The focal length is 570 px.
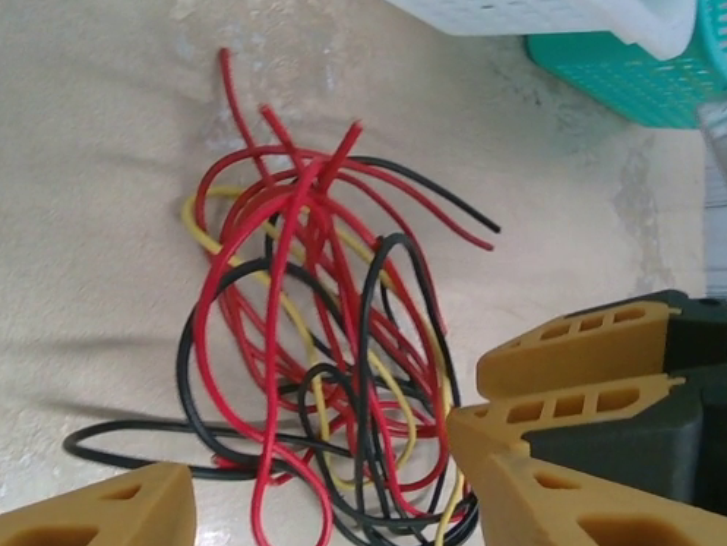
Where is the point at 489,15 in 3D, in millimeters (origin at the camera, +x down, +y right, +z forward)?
(-113, 55, 253)

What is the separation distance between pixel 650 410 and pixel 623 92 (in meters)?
0.319

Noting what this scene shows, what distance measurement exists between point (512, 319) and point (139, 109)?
24.5 centimetres

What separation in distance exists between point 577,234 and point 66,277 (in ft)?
1.129

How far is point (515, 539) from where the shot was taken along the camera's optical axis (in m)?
0.080

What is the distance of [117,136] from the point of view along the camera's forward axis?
17.8 cm

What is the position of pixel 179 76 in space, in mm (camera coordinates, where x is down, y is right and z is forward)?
(-68, -64, 194)

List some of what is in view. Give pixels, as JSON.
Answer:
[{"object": "cables", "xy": [306, 353]}]

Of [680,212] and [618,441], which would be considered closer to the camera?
[618,441]

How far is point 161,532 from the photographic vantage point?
3.02 inches

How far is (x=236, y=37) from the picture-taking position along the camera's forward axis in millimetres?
211

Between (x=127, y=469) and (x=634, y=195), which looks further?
(x=634, y=195)

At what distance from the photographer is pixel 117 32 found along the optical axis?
179 mm

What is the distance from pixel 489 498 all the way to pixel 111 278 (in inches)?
5.31

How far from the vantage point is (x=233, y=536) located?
0.205 m

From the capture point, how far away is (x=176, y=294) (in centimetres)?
19.1

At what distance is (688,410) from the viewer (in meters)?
0.127

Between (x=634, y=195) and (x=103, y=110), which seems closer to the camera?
(x=103, y=110)
